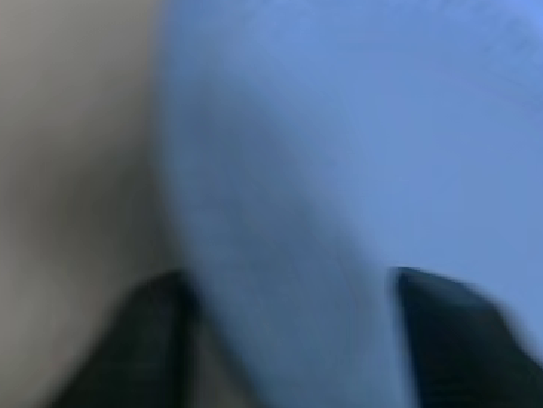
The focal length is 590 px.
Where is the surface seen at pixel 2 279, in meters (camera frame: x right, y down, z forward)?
(-0.044, 0.012, 0.093)

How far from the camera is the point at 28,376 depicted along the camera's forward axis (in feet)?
0.288

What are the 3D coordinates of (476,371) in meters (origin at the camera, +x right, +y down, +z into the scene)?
(0.026, 0.021, 0.074)

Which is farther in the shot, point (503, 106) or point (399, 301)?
point (503, 106)

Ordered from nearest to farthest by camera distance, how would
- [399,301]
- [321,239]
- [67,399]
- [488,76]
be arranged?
[67,399] → [399,301] → [321,239] → [488,76]

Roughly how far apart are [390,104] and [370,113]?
0.42 inches

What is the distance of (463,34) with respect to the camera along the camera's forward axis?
0.646 ft

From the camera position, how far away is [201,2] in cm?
13.0

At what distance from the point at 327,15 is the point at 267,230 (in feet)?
0.238

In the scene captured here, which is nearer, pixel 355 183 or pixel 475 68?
pixel 355 183

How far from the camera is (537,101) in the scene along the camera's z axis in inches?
7.30

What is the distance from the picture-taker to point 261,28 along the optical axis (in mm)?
148

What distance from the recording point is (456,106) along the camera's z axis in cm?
19.0

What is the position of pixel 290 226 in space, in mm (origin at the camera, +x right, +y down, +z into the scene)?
(4, 5, 128)

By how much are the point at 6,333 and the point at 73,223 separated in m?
0.022

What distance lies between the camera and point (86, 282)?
0.097 metres

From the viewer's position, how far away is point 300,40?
0.511 ft

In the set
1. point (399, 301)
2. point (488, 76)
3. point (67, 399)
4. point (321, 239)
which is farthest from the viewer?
point (488, 76)

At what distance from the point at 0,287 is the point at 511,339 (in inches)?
3.05

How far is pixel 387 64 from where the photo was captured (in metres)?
0.176

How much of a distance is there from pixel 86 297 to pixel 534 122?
156 mm

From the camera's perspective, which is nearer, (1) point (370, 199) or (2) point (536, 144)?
(1) point (370, 199)

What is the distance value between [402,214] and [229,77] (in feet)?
0.187
